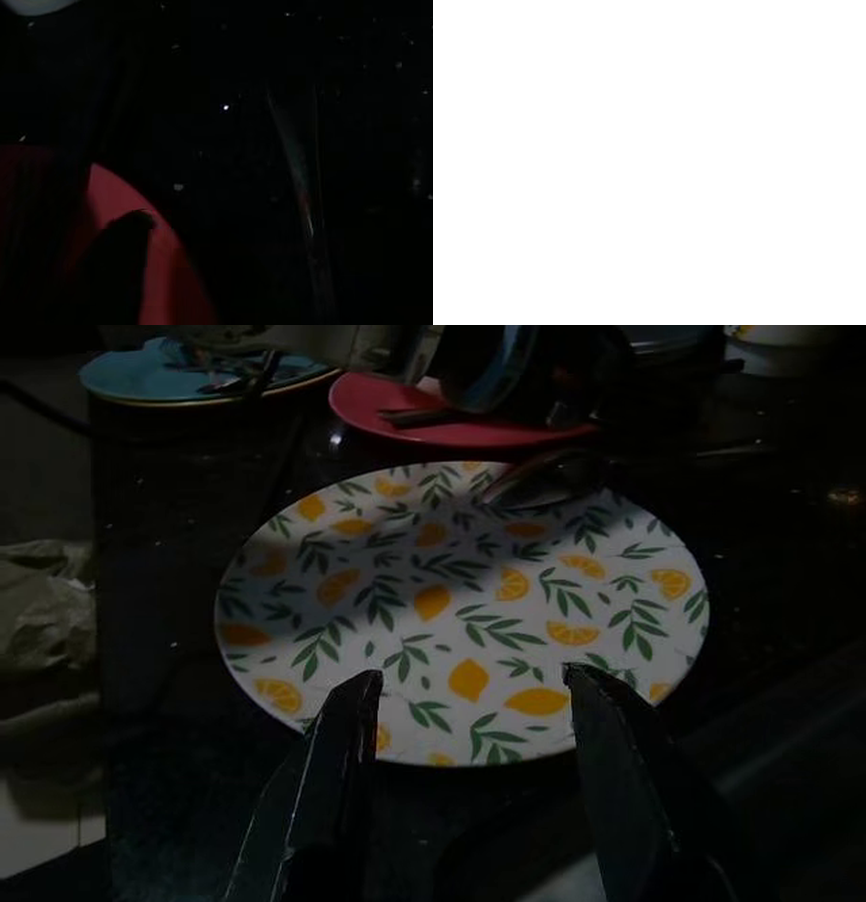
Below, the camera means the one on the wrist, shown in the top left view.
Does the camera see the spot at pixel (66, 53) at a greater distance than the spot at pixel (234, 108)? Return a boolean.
true

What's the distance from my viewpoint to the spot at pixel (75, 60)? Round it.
24 cm

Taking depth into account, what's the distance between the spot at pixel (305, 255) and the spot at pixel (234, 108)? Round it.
7 cm

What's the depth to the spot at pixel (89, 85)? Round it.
23 cm

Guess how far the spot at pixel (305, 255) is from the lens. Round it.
16 cm

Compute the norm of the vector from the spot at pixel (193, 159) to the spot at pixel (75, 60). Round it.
10 cm

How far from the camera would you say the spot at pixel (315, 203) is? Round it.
17 cm

